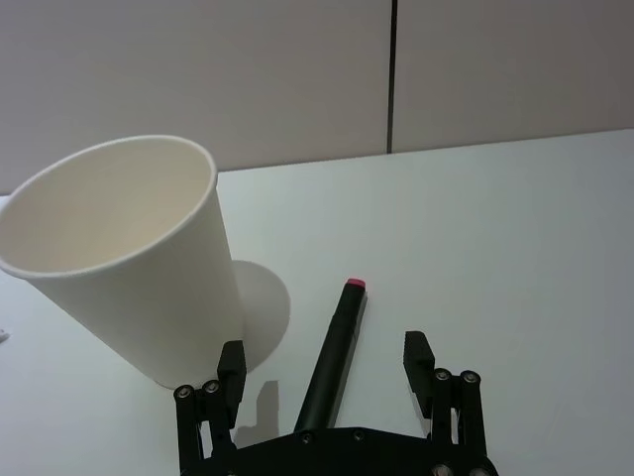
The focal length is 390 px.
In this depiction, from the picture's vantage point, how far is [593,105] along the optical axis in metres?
0.325

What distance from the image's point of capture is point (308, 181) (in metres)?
0.338

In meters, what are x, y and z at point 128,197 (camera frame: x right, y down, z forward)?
(-0.094, -0.020, 0.195)

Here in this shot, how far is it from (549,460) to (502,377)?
0.042m

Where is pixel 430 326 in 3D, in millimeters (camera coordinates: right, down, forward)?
(70, 53, 234)

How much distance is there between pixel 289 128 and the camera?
331mm

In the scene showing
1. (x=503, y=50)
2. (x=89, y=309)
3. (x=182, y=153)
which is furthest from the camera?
(x=503, y=50)

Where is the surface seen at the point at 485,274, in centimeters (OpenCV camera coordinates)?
(11.2, 2.3, 25.4)

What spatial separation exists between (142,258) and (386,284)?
0.166 m

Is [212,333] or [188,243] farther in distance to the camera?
[212,333]

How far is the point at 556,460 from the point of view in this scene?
183 mm

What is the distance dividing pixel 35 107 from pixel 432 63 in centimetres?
31.4

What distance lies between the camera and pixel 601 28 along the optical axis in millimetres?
282

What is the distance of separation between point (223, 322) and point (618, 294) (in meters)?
0.236

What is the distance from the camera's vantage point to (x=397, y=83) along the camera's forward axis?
30.6 cm

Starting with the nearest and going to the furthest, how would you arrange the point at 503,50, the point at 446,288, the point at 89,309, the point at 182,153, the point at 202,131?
the point at 89,309
the point at 182,153
the point at 446,288
the point at 503,50
the point at 202,131

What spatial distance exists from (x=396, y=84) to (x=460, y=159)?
0.280 feet

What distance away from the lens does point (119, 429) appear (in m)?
0.212

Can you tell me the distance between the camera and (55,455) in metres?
0.206

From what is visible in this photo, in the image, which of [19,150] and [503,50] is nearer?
[503,50]

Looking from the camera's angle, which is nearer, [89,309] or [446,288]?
[89,309]

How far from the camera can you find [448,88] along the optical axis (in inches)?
12.20

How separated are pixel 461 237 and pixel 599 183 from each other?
12.8 centimetres
